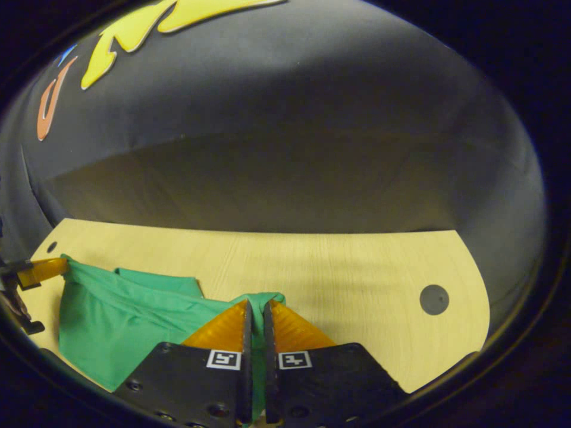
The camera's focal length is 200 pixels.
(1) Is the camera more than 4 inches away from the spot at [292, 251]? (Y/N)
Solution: Y
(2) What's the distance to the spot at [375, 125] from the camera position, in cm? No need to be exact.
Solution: I'd estimate 15 centimetres.
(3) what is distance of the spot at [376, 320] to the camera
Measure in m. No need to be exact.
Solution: About 0.16 metres.
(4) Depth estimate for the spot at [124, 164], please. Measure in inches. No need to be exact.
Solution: I'd estimate 7 inches.
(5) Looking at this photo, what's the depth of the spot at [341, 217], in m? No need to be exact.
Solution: About 0.25 metres.
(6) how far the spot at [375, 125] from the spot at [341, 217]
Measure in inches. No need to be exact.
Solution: Roughly 6 inches.
